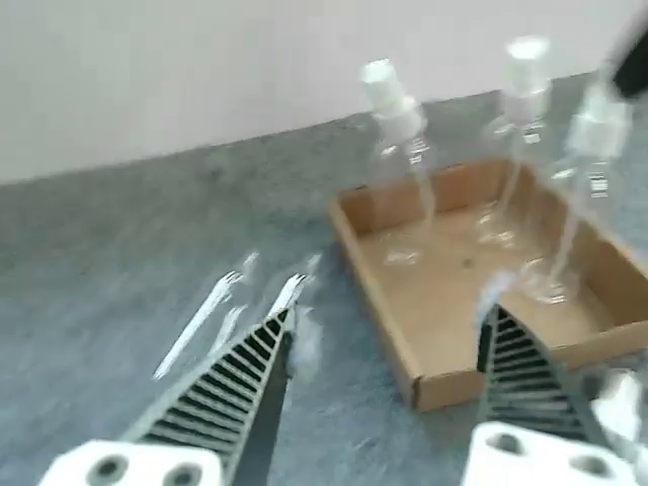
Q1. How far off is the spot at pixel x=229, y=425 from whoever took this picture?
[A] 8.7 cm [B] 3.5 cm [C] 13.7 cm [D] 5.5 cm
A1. A

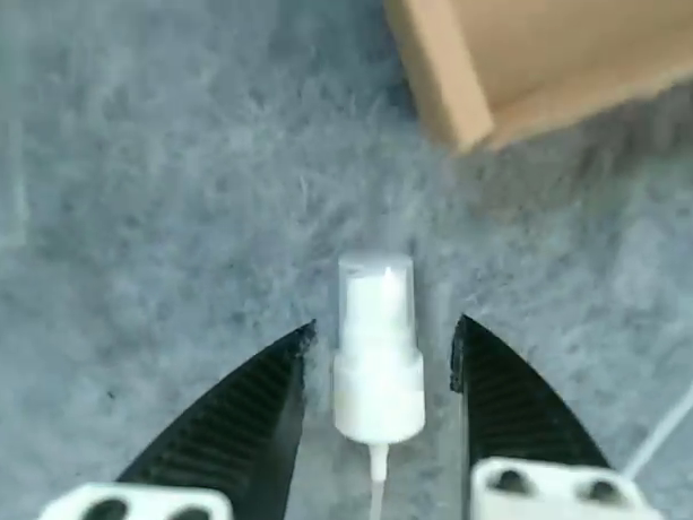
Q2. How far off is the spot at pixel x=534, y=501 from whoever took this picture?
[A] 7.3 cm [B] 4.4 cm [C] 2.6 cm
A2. A

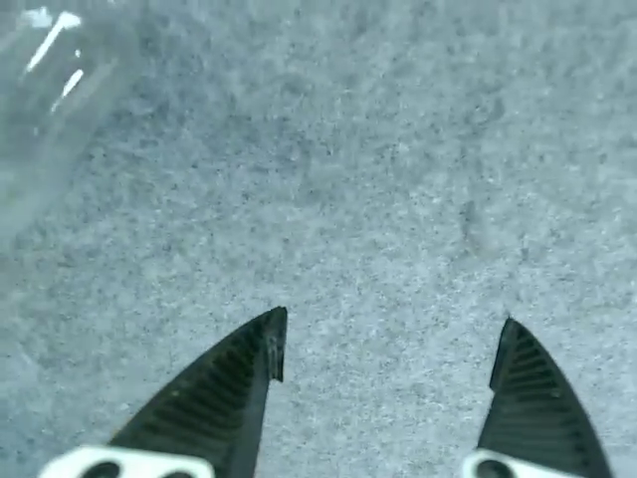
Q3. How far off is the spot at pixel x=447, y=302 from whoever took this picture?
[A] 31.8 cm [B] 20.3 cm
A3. B

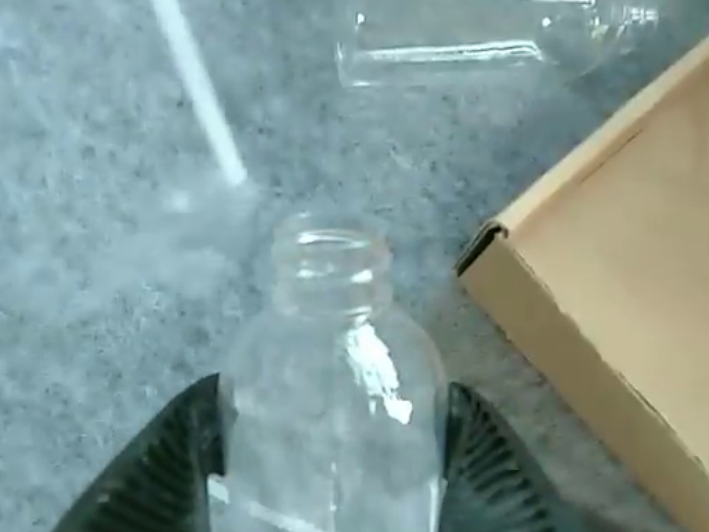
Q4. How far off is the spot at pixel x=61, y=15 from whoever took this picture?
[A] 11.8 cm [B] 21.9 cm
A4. B

